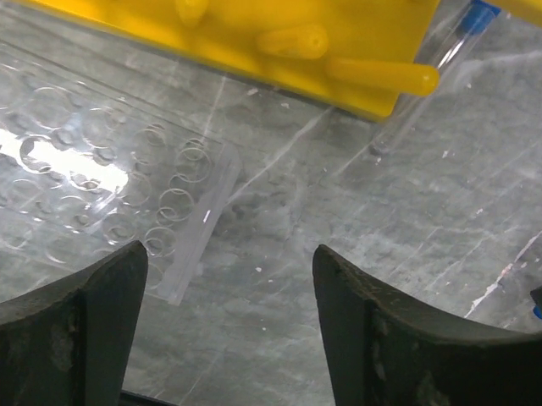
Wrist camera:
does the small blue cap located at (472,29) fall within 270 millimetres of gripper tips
Yep
